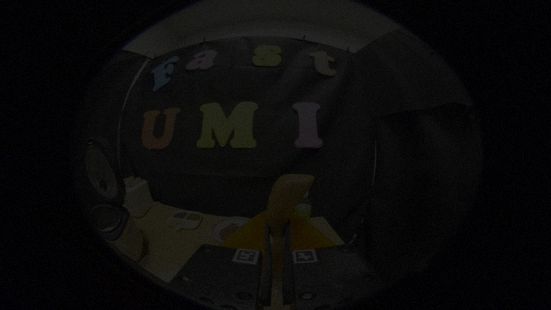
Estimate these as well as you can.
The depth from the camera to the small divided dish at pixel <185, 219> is 18.0 in.
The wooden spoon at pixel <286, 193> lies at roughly 3.9 in from the camera.
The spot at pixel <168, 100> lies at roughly 23.9 in from the camera.
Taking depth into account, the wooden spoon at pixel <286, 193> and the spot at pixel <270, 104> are 28.6 in apart.
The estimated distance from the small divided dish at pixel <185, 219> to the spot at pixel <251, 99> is 30.7 in.
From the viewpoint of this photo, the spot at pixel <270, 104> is 28.4 in away.
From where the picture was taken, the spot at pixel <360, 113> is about 27.2 in away.
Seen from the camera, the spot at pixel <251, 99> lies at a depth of 28.1 in.
